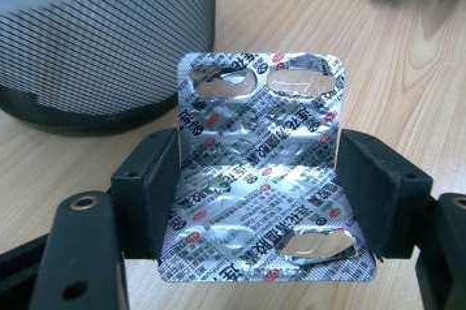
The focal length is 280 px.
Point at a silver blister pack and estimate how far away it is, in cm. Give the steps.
Pixel: (260, 197)
Edge pixels: (267, 54), (267, 280)
Size in pixels = 280 - 54 = 226 px
Physical size ≈ 6.3 cm
Depth = focal length * physical size / size in pixels = 280 * 6.3 / 226 = 7.8 cm
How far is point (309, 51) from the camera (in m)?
0.25
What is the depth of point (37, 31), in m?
0.13
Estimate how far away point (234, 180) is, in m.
0.09
